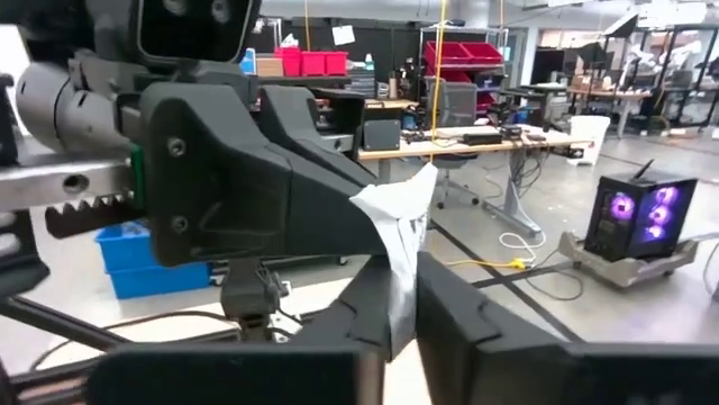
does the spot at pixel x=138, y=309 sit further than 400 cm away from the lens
no
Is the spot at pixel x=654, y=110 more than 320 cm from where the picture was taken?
yes
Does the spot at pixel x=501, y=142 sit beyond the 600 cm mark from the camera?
no
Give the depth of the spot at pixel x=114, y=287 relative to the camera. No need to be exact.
204 cm
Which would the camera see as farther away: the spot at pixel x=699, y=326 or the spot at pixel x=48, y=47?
the spot at pixel x=699, y=326
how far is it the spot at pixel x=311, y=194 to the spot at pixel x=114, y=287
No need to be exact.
242 cm
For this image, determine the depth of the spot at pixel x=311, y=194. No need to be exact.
11 cm
